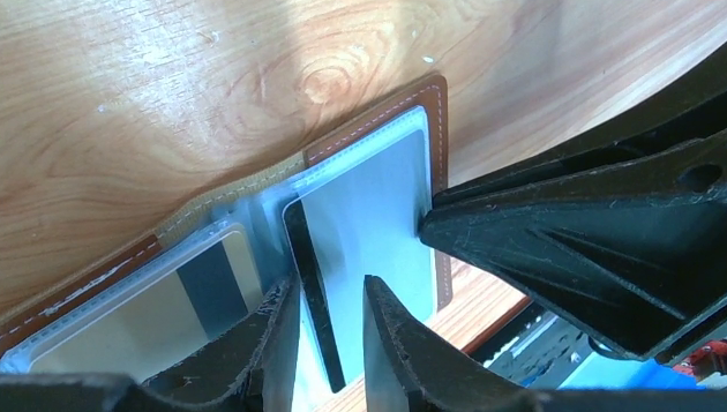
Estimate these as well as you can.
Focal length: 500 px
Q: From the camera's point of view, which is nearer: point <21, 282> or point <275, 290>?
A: point <21, 282>
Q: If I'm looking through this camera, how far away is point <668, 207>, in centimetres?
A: about 13.0 centimeters
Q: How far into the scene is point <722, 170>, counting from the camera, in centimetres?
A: about 11.8 centimeters
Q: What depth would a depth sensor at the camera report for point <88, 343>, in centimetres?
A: about 11.5 centimeters
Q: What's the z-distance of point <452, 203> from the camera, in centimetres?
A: about 17.1 centimeters
